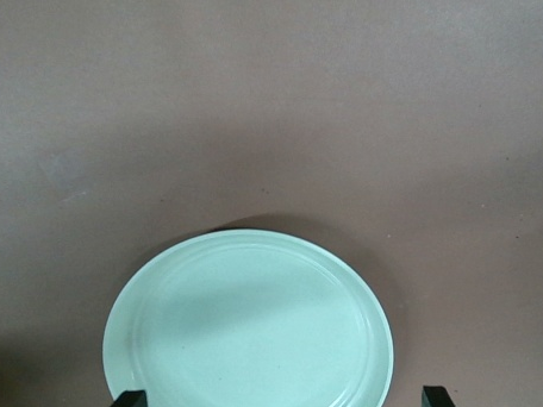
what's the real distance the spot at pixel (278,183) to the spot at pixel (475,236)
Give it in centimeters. about 14 cm
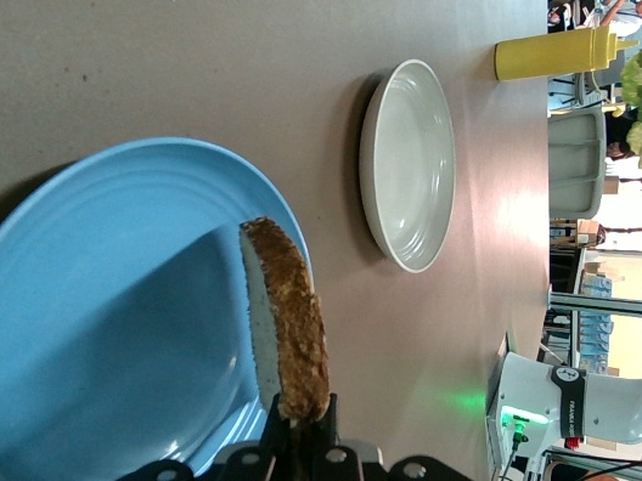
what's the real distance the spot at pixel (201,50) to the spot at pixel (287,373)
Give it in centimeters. about 19 cm
